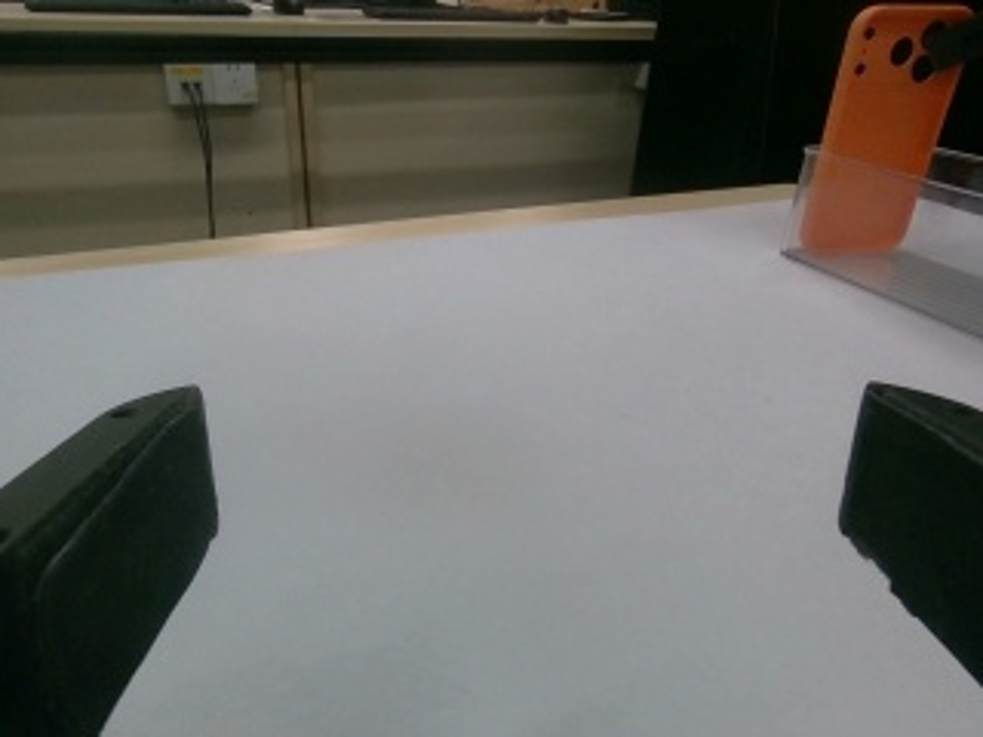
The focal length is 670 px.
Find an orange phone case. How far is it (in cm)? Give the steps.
Position in the image: (892, 93)
Endpoints: (831, 114), (935, 140)
Apparent size = √((935 - 831)² + (140 - 114)²) = 107 px
Actual size ≈ 7.3 cm
Depth = focal length × actual size / apparent size = 670 × 7.3 / 107 = 45.7 cm
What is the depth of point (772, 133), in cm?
143.5
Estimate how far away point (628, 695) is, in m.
0.175
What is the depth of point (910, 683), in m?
0.181
